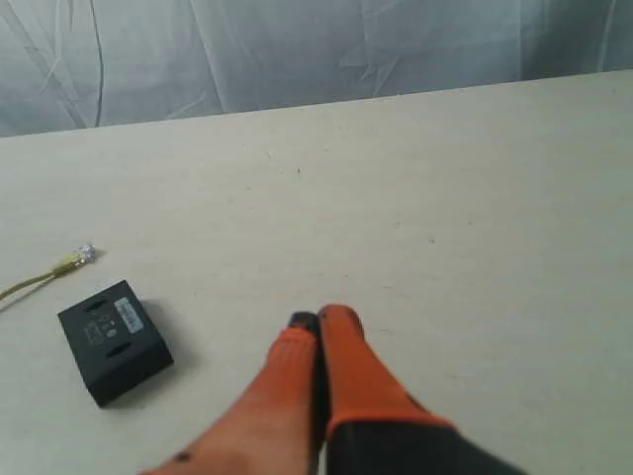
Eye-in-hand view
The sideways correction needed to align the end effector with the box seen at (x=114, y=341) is 5.3 in to the left.
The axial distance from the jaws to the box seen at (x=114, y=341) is 7.1 in.
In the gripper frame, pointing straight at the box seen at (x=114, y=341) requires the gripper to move down.
